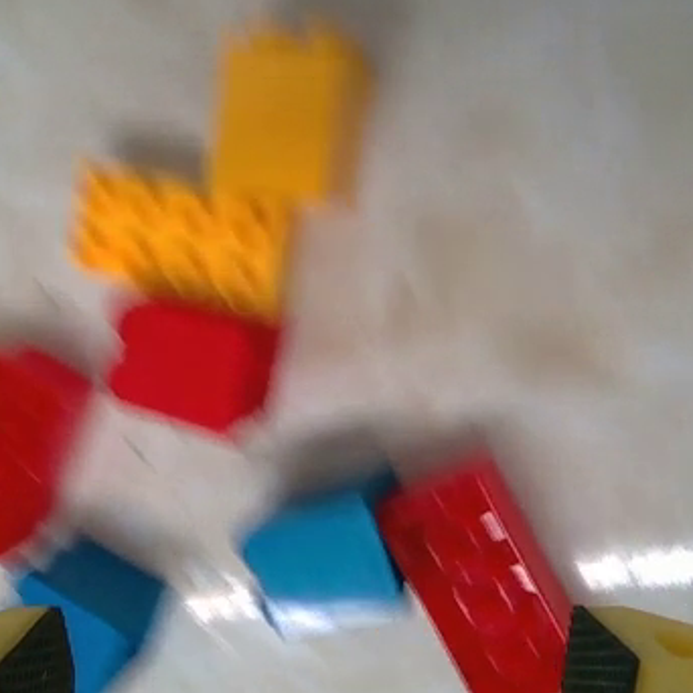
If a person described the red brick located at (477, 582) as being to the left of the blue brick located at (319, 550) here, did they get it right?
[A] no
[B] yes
A
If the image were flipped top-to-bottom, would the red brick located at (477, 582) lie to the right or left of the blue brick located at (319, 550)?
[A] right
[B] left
A
